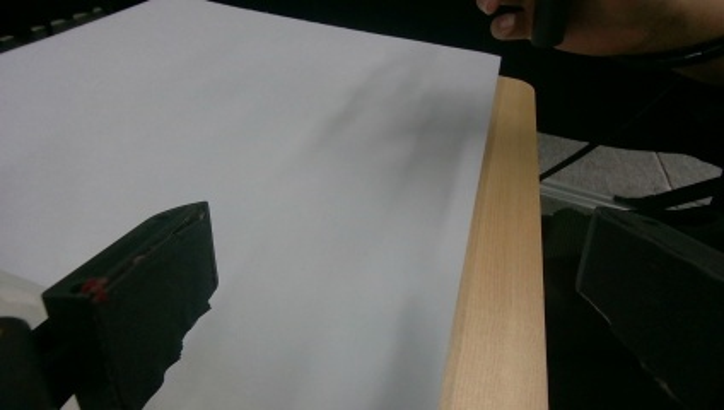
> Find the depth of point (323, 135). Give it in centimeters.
The camera is 32.4 cm from point (323, 135).
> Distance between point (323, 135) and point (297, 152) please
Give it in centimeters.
It comes to 3.3 cm.
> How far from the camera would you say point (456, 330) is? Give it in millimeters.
Maybe 214 mm.
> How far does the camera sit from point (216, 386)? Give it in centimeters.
I'd estimate 16.9 cm.
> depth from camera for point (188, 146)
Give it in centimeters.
Roughly 30.0 cm.
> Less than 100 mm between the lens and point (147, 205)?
Nope
